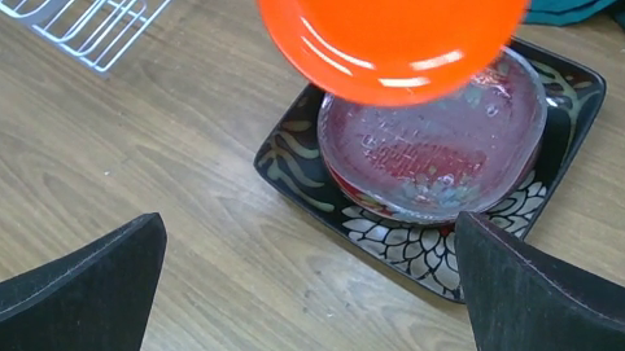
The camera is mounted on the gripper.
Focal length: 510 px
Q1. Along the gripper's pointing direction, how far is the fingertip plane from the black square floral plate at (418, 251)? Measure in millimeters.
A1. ~87 millimetres.

Q2. Relative to my fingertips, how far to the side is the black square floral plate? Measure in millimeters.
A2. Right by 66 millimetres.

